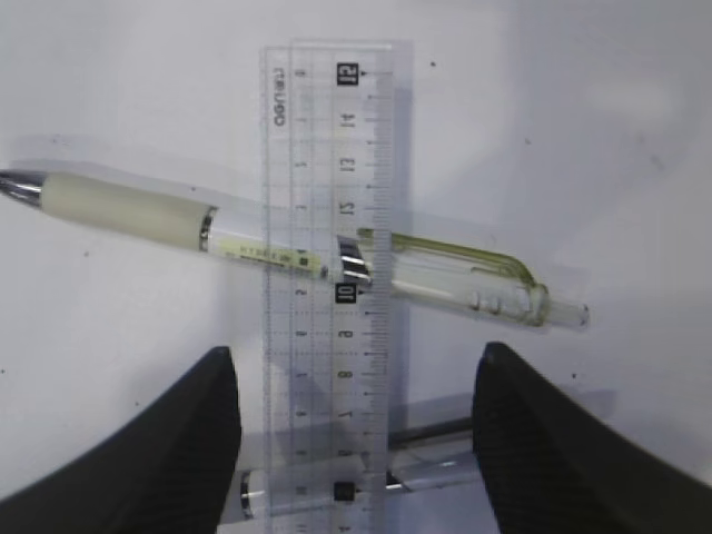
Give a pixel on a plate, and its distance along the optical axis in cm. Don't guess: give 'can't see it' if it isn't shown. can't see it
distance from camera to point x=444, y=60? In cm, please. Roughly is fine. 14 centimetres
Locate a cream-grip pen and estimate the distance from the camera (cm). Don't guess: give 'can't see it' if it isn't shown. x=224, y=238, 13 centimetres
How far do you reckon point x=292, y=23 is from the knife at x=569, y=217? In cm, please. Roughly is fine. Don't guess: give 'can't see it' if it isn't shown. can't see it
